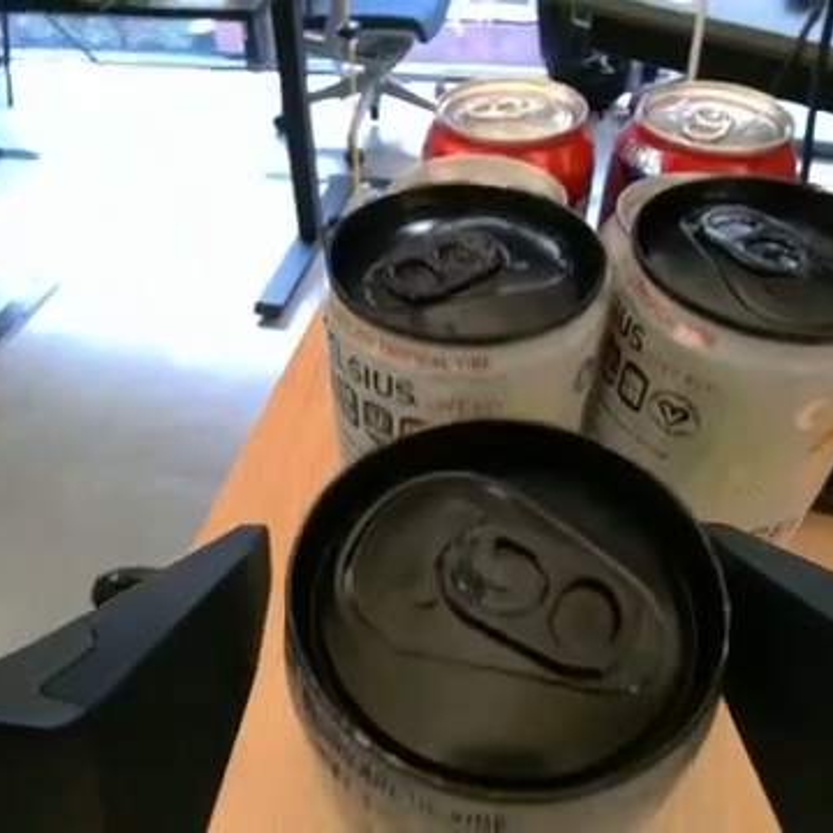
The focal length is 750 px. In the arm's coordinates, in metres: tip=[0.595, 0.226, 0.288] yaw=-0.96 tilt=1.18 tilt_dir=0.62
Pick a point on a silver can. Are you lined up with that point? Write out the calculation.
Silver can: pixel (503, 614)
Going straight down, the gripper lands at: (471, 554)
Offset right in the image ≈ 0.002 m
Offset up in the image ≈ -0.018 m
Image right, in the arm's axes = (cos(yaw), sin(yaw)) = (cos(-0.96), sin(-0.96)) = (0.574, -0.819)
Image up, in the arm's axes = (-sin(yaw), cos(yaw)) = (0.819, 0.574)
Move = offset right × image right + offset up × image up = 0.002 × (0.574, -0.819) + (-0.018) × (0.819, 0.574) = (-0.014, -0.012) m
Target = tip + move = (0.595, 0.226) + (-0.014, -0.012) = (0.581, 0.214) m
Distance to move = √((-0.014)² + (-0.012)²) = 0.018 m
Lined up (within 0.02 m)? 0.018 < 0.02, so yes
